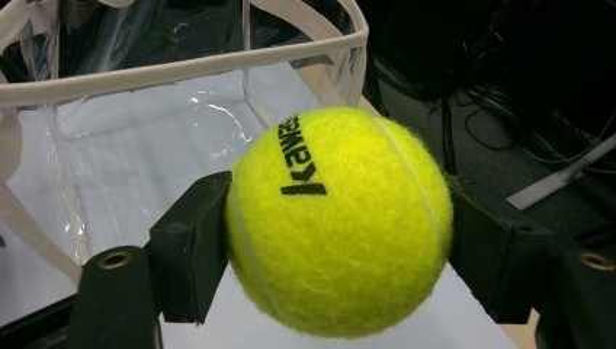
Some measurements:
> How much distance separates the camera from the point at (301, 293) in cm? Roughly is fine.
7
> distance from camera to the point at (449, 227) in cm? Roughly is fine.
8
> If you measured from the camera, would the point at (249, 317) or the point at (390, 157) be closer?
point at (390, 157)
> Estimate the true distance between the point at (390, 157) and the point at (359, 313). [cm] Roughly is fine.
4
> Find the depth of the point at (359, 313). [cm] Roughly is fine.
7
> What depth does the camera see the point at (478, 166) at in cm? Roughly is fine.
139
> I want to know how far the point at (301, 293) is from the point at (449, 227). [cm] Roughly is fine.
4
